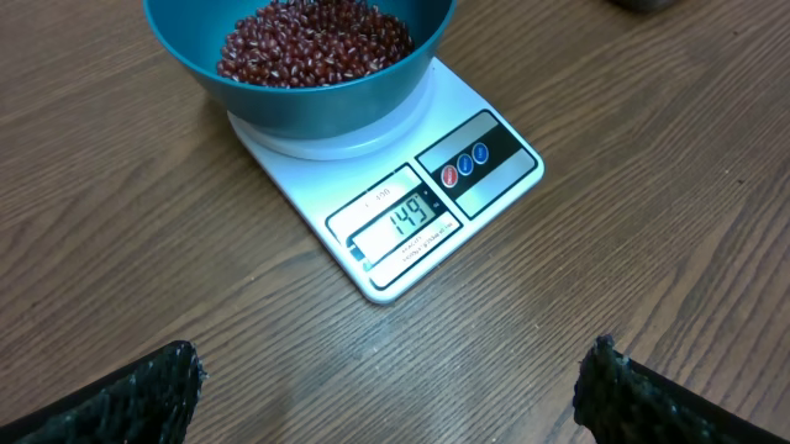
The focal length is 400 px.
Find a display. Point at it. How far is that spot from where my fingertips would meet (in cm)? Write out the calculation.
Where the fingertips would meet: pixel (392, 365), depth ~ 9.5 cm
Display: pixel (410, 215), depth ~ 24.9 cm
Forward = object depth - fingertip depth = 24.9 - 9.5 = 15.4 cm
Right of the fingertips ~ 1.0 cm
Down from the fingertips ~ -3.9 cm
Distance = sqrt(forward**2 + right**2 + down**2) = sqrt(15.4**2 + 1.0**2 + (-3.9)**2) = 15.9 cm
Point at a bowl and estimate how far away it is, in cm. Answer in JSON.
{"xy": [300, 112], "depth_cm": 19.7}
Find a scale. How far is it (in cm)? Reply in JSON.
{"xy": [396, 186], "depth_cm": 25.4}
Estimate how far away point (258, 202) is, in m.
0.27
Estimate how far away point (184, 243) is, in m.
0.26
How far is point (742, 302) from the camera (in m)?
0.25
